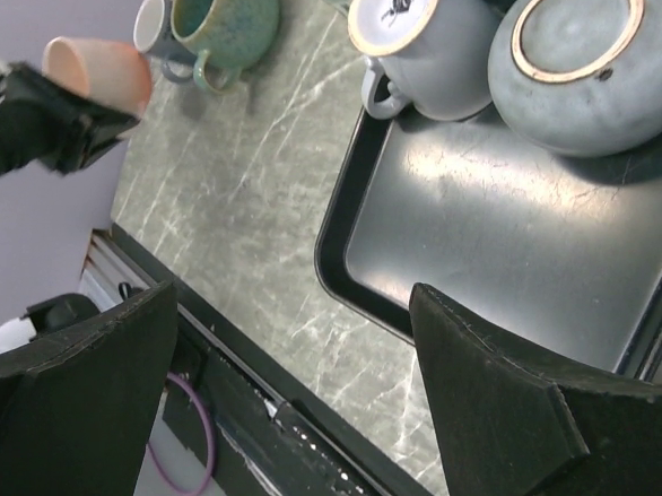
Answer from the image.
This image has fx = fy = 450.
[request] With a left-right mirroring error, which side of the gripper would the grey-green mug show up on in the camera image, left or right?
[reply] right
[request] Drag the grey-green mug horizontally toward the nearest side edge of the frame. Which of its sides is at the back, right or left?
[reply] right
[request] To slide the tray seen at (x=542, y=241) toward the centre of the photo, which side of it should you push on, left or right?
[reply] right
